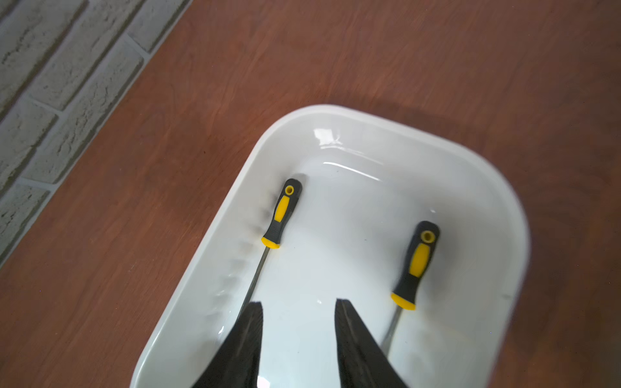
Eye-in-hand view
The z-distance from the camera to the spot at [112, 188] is 0.280 metres.
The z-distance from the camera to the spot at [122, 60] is 0.372 metres.
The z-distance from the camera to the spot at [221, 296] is 0.192 metres.
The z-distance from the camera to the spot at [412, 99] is 0.210 metres.
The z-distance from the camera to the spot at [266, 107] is 0.251 metres.
